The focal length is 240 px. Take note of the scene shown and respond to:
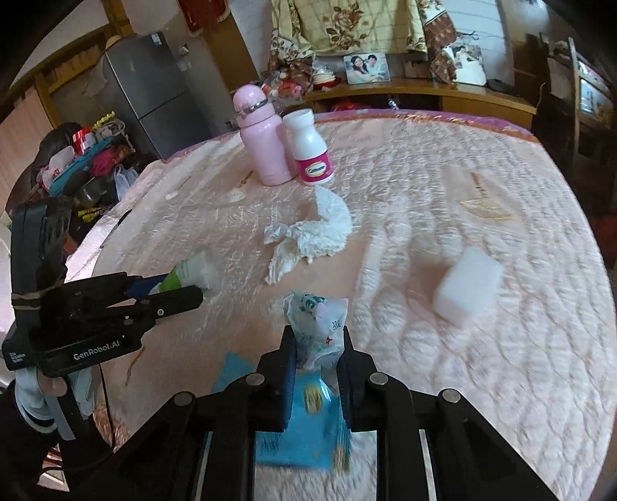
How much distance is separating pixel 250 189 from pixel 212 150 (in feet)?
1.407

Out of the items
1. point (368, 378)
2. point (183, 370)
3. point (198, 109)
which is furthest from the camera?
point (198, 109)

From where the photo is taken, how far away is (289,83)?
1.094m

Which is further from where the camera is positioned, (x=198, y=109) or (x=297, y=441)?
(x=198, y=109)

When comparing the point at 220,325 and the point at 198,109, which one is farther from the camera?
the point at 198,109

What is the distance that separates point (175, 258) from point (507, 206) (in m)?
0.470

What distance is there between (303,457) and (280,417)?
9.0cm

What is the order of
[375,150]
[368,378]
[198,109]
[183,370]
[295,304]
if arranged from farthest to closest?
[198,109] > [375,150] > [183,370] > [295,304] > [368,378]

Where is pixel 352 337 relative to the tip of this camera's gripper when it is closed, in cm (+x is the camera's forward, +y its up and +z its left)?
(5.1, -1.4, -3.1)

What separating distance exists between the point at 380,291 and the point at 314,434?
0.414ft

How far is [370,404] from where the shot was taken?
6.8cm

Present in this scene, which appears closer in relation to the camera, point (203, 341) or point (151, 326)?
point (151, 326)

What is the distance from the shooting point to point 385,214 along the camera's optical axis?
0.824 feet

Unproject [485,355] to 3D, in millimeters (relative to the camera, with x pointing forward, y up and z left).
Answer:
(135, -62, -131)

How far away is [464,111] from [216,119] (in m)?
2.070

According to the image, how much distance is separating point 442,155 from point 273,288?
0.328m

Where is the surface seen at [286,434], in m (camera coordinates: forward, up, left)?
(0.129, -0.105, 0.016)

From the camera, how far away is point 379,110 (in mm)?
504

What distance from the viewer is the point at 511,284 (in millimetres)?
158

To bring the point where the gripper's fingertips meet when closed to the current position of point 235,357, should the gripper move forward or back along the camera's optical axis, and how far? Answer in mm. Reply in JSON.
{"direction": "forward", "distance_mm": 51}

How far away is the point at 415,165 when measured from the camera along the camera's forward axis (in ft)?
0.992

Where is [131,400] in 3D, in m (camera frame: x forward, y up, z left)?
(0.190, -0.150, 0.211)

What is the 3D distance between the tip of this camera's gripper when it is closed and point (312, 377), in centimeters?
3.0

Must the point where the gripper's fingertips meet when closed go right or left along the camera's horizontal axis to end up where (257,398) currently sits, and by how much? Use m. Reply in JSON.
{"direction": "left", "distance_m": 0.019}

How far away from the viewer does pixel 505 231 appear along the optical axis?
0.191m

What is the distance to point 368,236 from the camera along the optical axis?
9.41 inches

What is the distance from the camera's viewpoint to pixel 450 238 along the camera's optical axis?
8.22 inches
